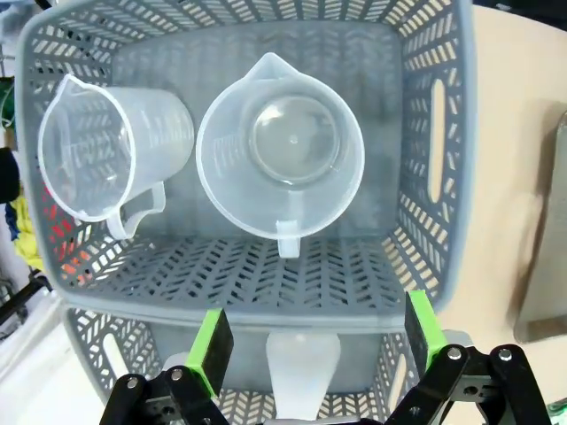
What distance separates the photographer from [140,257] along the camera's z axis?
0.277 m

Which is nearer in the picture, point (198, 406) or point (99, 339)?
point (198, 406)

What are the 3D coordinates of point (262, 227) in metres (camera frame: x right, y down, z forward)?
(-0.014, 0.006, 0.194)

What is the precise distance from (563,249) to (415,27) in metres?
0.313

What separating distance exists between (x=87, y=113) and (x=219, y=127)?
12.7cm

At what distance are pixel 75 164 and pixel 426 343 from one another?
0.271 metres

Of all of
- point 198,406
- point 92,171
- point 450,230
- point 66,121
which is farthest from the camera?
point 92,171

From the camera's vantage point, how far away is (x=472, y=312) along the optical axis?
32.9cm

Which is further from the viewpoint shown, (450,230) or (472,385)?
(450,230)

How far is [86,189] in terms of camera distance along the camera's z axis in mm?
224

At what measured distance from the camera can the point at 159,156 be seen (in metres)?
0.220

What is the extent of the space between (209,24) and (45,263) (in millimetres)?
246

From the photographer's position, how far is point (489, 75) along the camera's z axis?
0.246m

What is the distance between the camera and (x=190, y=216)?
315 millimetres

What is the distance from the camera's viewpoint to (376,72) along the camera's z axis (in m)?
0.255

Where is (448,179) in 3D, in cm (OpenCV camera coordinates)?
(10.1, -2.4, 18.2)

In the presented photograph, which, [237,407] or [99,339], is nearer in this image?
[99,339]

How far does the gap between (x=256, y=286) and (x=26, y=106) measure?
0.744 feet

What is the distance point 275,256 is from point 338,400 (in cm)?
23.8

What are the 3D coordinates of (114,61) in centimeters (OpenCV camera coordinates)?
(-17.3, -15.8, 26.7)

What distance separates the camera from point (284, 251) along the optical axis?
21.3 cm

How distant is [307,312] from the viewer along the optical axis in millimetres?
200

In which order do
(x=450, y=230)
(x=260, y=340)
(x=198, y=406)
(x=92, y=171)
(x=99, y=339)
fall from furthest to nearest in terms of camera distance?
(x=260, y=340)
(x=99, y=339)
(x=92, y=171)
(x=450, y=230)
(x=198, y=406)
